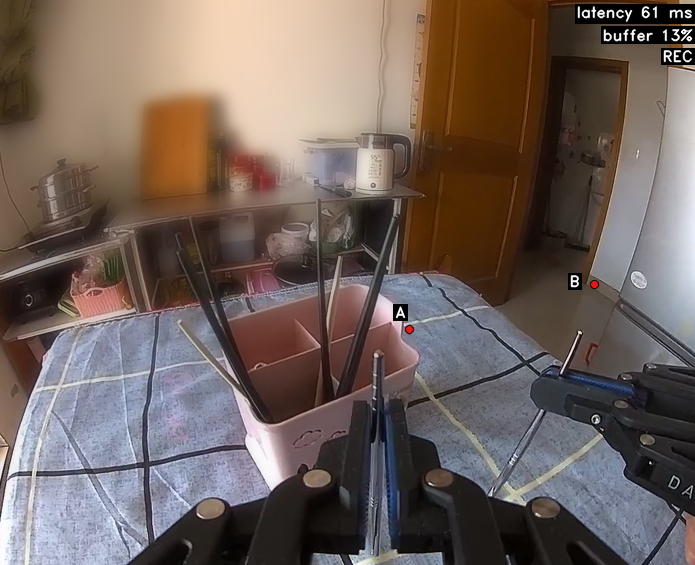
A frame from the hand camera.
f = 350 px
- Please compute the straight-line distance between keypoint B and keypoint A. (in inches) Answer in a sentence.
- They're about 106.9 in apart.
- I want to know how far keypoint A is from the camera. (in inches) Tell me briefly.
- About 19.8 in.
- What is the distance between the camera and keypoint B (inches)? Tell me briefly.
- Roughly 93.2 in from the viewpoint.
